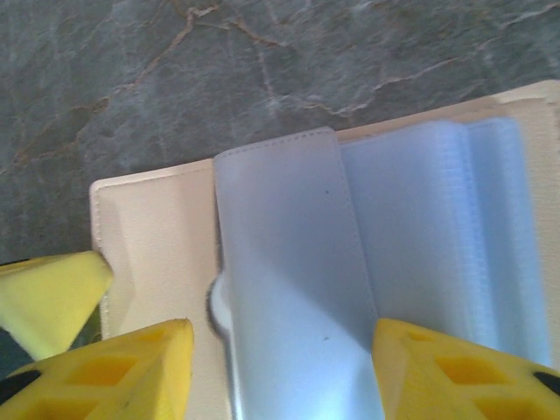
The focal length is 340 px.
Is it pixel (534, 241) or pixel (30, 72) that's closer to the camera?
Pixel (534, 241) is nearer.

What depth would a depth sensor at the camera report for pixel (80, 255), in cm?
Looks like 12.7 cm.

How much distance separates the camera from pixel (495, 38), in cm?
About 8.8 cm.

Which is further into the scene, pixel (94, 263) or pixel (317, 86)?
Pixel (94, 263) is the farther one.

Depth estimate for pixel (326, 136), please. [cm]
It's roughly 10.4 cm from the lens.

